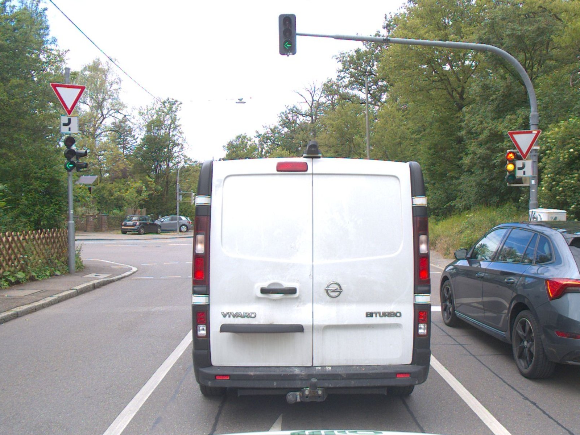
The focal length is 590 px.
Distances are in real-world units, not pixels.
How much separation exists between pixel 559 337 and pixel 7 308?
26.6ft

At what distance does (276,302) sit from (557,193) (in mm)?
17195

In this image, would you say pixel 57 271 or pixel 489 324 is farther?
pixel 57 271

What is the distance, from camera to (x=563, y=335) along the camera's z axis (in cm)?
504

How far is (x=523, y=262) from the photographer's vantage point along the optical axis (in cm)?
605

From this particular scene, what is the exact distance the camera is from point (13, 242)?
12.3m

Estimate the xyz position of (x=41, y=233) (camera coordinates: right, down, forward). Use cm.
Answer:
(-632, 38, 1509)

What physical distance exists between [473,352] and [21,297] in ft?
26.3

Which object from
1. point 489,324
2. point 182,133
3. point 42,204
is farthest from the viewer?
point 182,133

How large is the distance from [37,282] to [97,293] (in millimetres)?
1678

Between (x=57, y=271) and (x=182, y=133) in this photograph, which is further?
(x=182, y=133)

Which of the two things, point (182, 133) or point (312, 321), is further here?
point (182, 133)

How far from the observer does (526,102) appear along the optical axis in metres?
24.0

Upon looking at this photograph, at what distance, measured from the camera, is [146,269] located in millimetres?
17448

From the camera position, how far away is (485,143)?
84.1 feet

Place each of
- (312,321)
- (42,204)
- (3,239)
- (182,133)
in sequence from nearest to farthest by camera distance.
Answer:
(312,321)
(3,239)
(42,204)
(182,133)

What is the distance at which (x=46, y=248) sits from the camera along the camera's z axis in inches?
541

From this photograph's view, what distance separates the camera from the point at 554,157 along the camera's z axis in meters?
18.6

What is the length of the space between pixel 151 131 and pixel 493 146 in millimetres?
48610

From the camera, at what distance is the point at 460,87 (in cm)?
3113

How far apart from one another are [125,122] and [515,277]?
64207 millimetres

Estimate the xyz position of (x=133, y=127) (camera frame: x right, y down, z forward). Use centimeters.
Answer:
(-1778, -979, 6695)

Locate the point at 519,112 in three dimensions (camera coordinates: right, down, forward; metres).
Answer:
(8.65, -3.78, 21.82)
